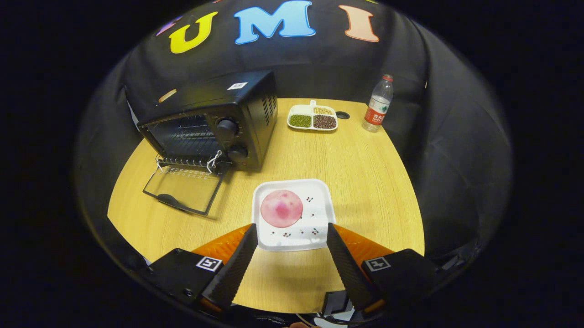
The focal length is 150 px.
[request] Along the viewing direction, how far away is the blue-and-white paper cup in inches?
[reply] Not visible.
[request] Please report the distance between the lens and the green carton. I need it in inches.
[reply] Can't see any green carton.
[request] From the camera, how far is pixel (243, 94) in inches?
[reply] 7.7 inches.
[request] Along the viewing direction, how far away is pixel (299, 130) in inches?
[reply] 16.9 inches.
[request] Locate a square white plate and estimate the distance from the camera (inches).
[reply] (315, 214), 9.9 inches
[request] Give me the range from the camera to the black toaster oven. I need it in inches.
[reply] 8.1 inches.
